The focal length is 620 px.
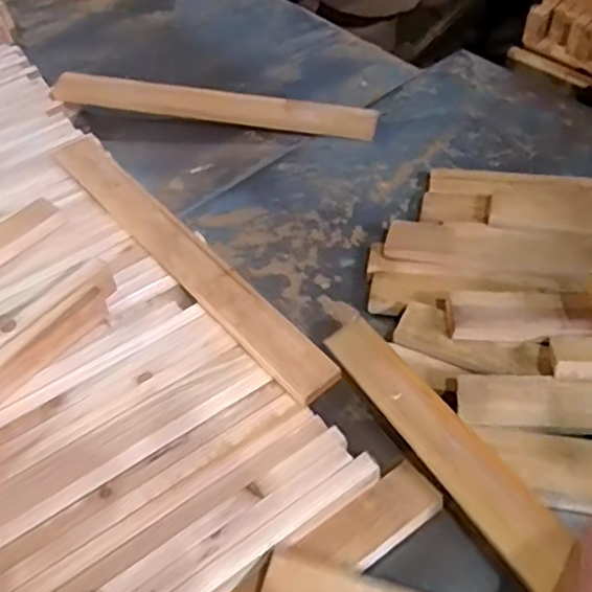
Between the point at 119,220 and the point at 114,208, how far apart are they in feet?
0.060

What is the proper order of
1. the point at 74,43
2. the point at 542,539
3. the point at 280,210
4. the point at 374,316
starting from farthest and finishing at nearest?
the point at 74,43
the point at 280,210
the point at 374,316
the point at 542,539

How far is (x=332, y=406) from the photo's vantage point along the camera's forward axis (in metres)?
0.637

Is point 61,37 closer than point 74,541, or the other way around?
point 74,541

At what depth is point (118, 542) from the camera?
0.522 meters

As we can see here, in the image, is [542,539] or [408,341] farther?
[408,341]

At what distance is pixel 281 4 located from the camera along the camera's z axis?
1215mm

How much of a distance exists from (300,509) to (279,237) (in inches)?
15.01

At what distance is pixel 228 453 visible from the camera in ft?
1.852

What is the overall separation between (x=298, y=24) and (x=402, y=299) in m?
0.685

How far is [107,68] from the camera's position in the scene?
1.120 meters

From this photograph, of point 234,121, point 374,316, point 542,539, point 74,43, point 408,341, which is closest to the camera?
point 542,539

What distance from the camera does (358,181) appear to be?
0.872 metres

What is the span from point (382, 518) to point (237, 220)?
43.9cm

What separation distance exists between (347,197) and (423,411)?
1.224 ft

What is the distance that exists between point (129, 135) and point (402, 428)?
668 mm

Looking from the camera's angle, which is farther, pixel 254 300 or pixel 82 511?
pixel 254 300

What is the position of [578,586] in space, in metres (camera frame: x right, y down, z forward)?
(0.196, 0.201, 0.426)

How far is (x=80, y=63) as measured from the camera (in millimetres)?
1146

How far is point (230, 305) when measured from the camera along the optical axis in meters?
0.651

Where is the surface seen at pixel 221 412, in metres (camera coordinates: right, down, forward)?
(-0.072, 0.112, 0.593)

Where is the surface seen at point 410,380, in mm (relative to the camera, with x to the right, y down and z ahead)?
(109, 80, 589)

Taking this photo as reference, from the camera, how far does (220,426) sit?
0.583m
